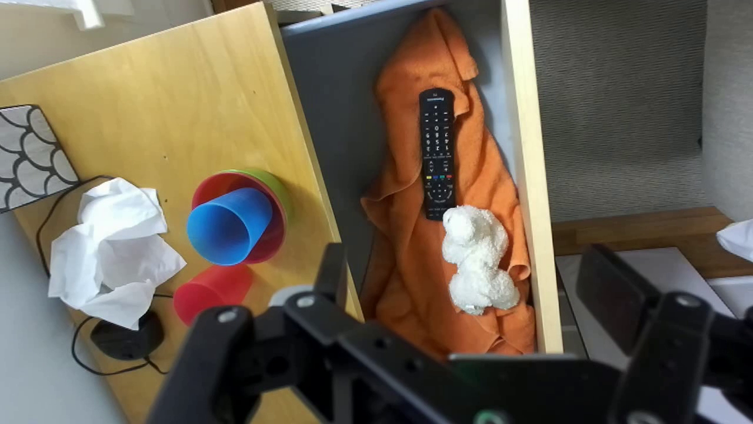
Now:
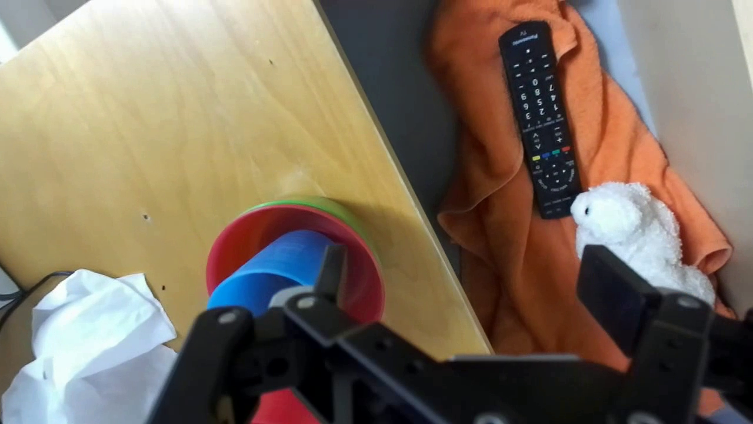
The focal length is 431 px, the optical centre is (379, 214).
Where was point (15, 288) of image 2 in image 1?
[76, 179]
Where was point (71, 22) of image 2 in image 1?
[147, 39]
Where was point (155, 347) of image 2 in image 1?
[153, 234]
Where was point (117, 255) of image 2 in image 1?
[142, 175]
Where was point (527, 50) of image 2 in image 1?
[435, 106]
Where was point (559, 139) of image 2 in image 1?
[445, 168]
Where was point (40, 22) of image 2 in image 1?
out of view
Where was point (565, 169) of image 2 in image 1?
[446, 189]
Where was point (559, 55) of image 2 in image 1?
[455, 115]
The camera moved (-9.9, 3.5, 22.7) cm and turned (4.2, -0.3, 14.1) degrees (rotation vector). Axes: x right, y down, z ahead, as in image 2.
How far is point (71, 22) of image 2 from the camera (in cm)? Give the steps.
Match in image 1: (147, 39)
Lens distortion: small
With the camera's turn undone = (147, 39) rotated by (-4.2, 0.3, -14.1) degrees = (124, 134)
Disparity in y = 134 - 22 = 112 px
Pixels from centre = 134 - 214 = -80 px
Depth = (focal length * move down - pixels from centre * move ahead) / disparity = (431 * 3.5 - (-80) * 22.7) / 112 = (1508.5 - (-1816)) / 112 = 3324.5 / 112 = 29.7 cm
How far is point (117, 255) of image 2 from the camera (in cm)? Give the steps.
Match in image 1: (142, 175)
Lens distortion: small
With the camera's turn undone = (142, 175) rotated by (-4.2, 0.3, -14.1) degrees = (146, 265)
Disparity in x = 146 - 117 = 29 px
Pixels from centre = 146 - 379 = -233 px
Depth = (focal length * move right - pixels from centre * move ahead) / disparity = (431 * (-9.9) - (-233) * 22.7) / 29 = (-4266.9 - (-5289.1)) / 29 = 1022.2 / 29 = 35.2 cm
